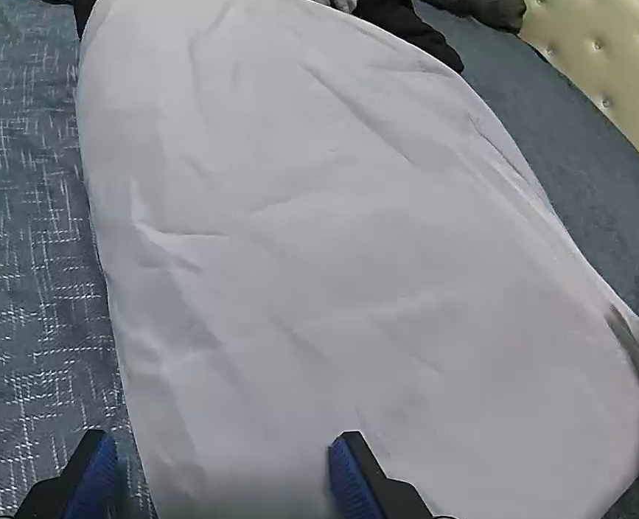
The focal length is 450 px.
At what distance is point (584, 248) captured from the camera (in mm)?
413

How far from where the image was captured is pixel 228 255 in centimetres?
14.1

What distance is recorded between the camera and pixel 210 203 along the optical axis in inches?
5.83

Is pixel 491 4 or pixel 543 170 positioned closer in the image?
pixel 543 170

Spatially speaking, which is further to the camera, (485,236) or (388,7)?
(388,7)

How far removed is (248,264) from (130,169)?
5.9cm

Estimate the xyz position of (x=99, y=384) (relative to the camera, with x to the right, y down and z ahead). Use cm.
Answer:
(-7.6, 4.3, 14.2)

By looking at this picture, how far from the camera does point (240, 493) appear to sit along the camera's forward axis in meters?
0.108

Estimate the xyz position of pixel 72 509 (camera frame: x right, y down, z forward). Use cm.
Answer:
(-4.6, 4.8, 6.9)

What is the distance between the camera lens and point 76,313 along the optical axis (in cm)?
15.5

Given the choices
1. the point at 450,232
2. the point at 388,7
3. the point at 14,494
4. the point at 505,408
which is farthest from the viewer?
the point at 388,7

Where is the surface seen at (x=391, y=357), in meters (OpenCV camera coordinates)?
(0.023, 0.029, 0.137)

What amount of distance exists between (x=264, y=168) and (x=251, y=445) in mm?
93

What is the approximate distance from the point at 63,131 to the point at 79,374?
0.466ft

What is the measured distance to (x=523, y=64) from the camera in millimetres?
836

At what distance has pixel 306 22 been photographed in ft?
0.695

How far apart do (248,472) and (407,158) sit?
130 millimetres

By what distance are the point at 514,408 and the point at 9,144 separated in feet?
0.832

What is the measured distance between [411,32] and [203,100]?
43.7 centimetres

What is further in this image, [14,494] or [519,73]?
[519,73]

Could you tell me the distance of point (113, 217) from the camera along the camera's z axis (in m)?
0.149

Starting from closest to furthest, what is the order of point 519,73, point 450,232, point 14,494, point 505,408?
point 14,494 < point 505,408 < point 450,232 < point 519,73

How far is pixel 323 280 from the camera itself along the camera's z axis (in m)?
0.143
